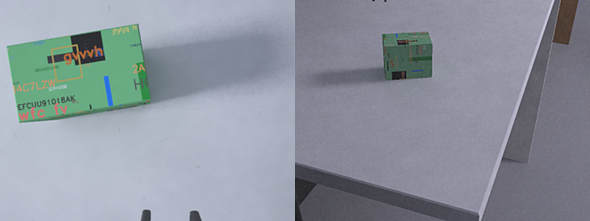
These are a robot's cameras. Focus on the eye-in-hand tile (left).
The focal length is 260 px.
Of the spot at column 194, row 204 and the box at column 79, row 74, which sits deeper in the scene?
(A) the box at column 79, row 74 (B) the spot at column 194, row 204
-> (B)
Of the spot at column 109, row 106 and the spot at column 199, row 37, which sits deeper in the scene?
(A) the spot at column 199, row 37 (B) the spot at column 109, row 106
-> (A)
How far off is the spot at column 275, row 189 from whoever took this picture?
(A) 0.346 m (B) 0.221 m
-> (B)
I need to know if the spot at column 94, row 184 is closer than 0.4 m to the camera.
(A) Yes (B) No
-> (A)
Could you work out the distance between the spot at column 194, row 204 and the box at column 79, row 74?
(A) 0.278 m (B) 0.147 m
-> (B)
Judge whether the spot at column 222, row 159 lies more than 0.54 m away from the camera.
(A) No (B) Yes
-> (A)
Where along the depth axis is the spot at column 272, row 103, counting from the camera?
(A) 0.108 m (B) 0.222 m
-> (B)
